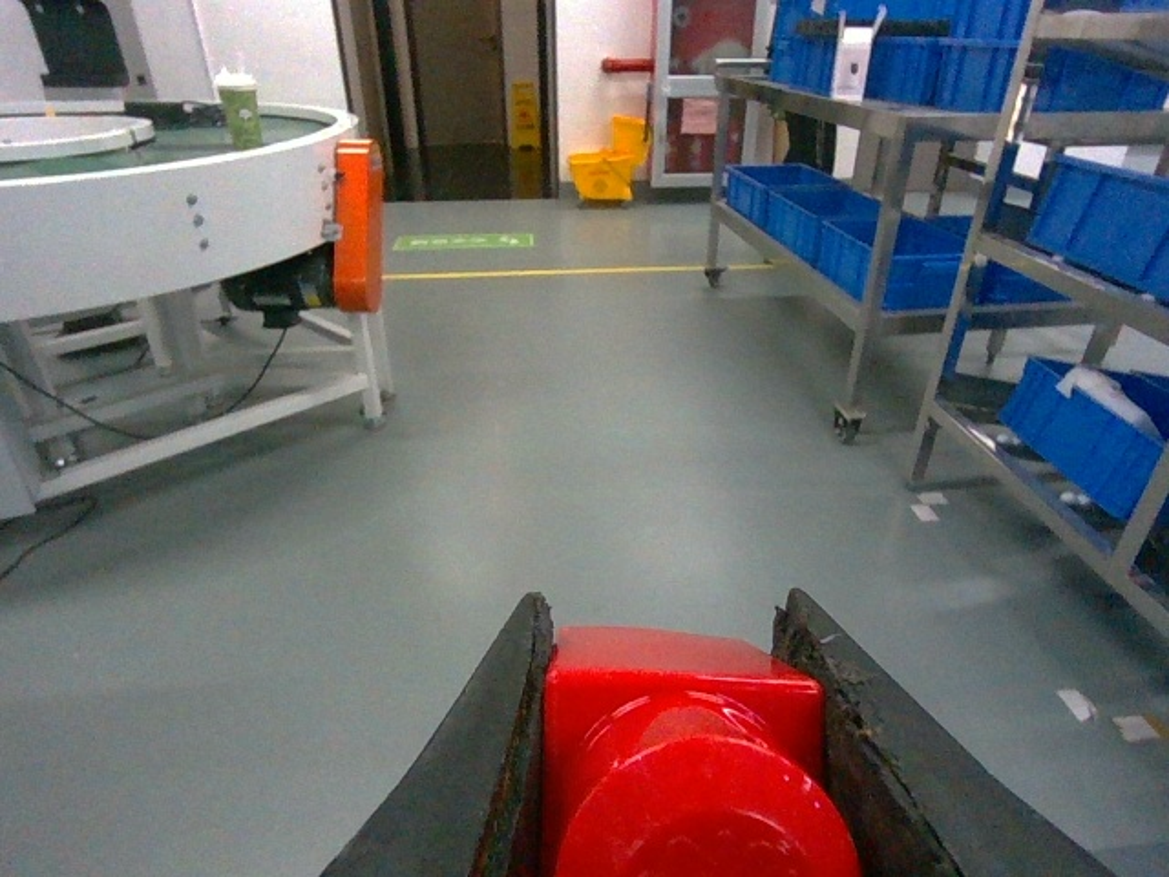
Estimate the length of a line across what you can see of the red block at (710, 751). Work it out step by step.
True size ≈ 3.0 cm
Opposite edges: (547, 751), (821, 751)
Size in pixels = 821 − 547 = 274 px
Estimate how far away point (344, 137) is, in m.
1.932
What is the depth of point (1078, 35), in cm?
132.4
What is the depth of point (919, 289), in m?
2.016
